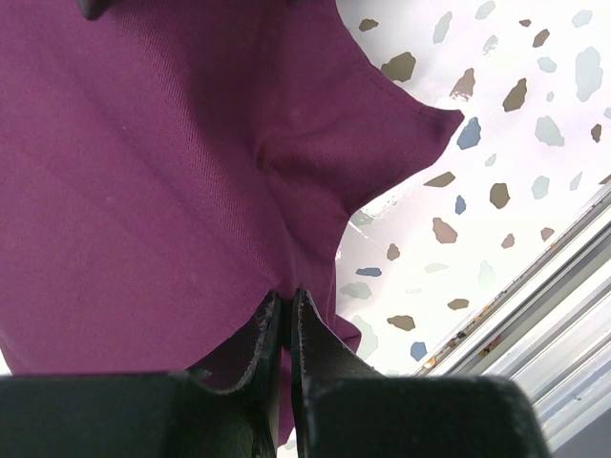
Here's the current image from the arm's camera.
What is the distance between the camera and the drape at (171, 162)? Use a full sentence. The z-distance from the camera to the drape at (171, 162) is 14.1 cm.
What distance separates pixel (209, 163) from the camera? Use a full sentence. Measured from the camera, pixel (209, 163) is 13.9 cm away.
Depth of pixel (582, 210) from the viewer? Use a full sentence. Seen from the camera, pixel (582, 210) lies at a depth of 22.9 cm.
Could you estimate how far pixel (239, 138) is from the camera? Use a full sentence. Measured from the camera, pixel (239, 138) is 16.5 cm away.
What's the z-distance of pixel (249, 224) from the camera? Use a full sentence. In this image, the depth of pixel (249, 224) is roughly 14.1 cm.
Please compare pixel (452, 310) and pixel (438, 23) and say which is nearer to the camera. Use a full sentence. Between pixel (452, 310) and pixel (438, 23), the lens is nearest to pixel (438, 23).
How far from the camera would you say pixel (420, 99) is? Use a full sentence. The estimated depth of pixel (420, 99) from the camera is 21.2 cm.
